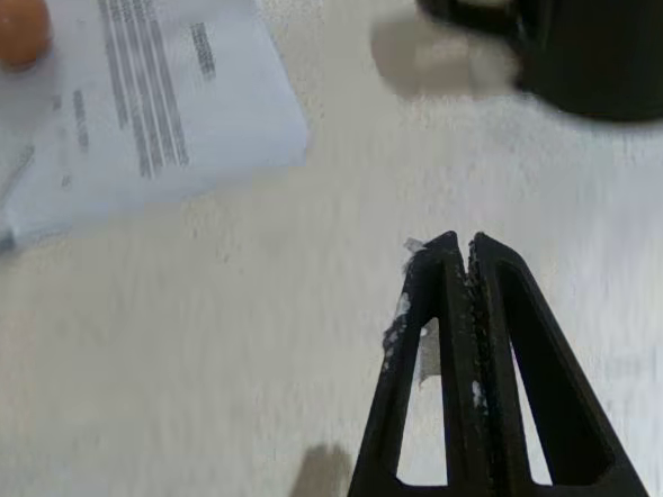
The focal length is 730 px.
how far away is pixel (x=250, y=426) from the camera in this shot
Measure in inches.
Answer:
13.3
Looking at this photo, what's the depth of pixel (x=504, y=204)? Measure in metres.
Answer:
0.381
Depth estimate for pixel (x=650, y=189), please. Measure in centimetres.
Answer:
37.4
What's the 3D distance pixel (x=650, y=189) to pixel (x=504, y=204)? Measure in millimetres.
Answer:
78
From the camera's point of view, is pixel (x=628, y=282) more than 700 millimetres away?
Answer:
no
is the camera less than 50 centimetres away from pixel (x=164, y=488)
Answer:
yes
